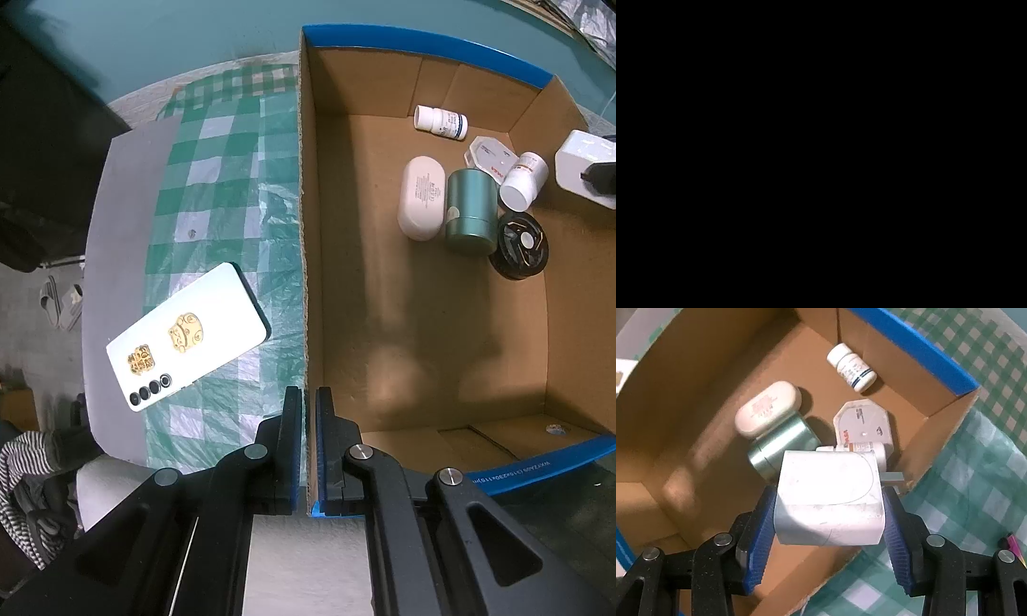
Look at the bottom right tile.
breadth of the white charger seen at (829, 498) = 0.050 m
